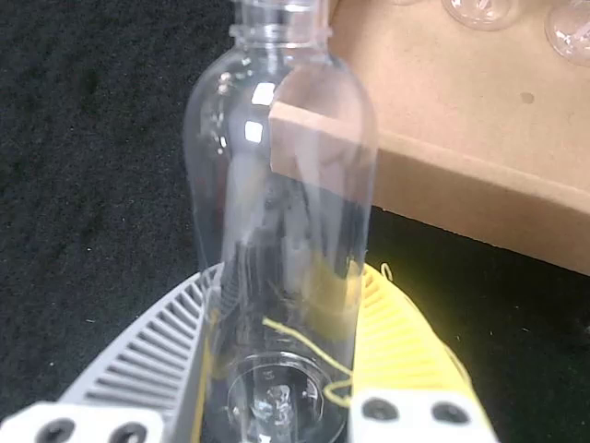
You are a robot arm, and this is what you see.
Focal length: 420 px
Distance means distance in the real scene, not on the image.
### Between the point at 568,14 and the point at 373,205, how far is it? Round it. Reply in plain English.
The Euclidean distance from the point at 373,205 to the point at 568,14 measures 0.15 metres.

### How far does the point at 176,428 sit from the point at 410,373? Round it. Reply in plain English.
The direct distance between the point at 410,373 and the point at 176,428 works out to 0.05 metres.

### For the log: distance between the point at 538,235 and the point at 157,352? Round it. Reply in plain English.
A string stretched from the point at 538,235 to the point at 157,352 would measure 0.14 metres.

### Camera-wise, the point at 373,205 or the point at 538,235, which is closer? Reply in plain English.
Of the point at 373,205 and the point at 538,235, the camera is closer to the point at 538,235.

### How far is the point at 410,373 from me, looking through this camera? Round it. Reply in plain English.
The point at 410,373 appears at a camera distance of 0.09 metres.

### Let me know how far beyond the point at 176,428 the point at 568,14 sits along the viewing direction. Round it. Reply in plain English.
In this image, the point at 568,14 is behind the point at 176,428 by roughly 0.14 metres.

### Tell me the distance from the camera to the point at 482,124. Round it. Reply in plain English.
The depth of the point at 482,124 is 0.20 metres.

